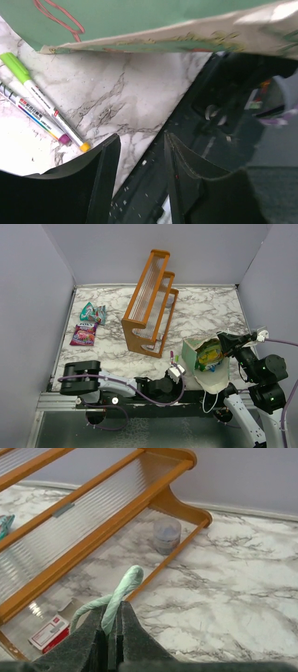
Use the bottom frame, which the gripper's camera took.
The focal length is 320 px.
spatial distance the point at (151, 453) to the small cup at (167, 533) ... 0.19 meters
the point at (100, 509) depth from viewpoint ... 0.57 meters
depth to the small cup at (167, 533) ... 0.66 meters
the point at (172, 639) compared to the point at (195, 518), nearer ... The point at (172, 639)
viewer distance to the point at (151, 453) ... 0.70 meters
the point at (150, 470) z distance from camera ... 0.66 meters
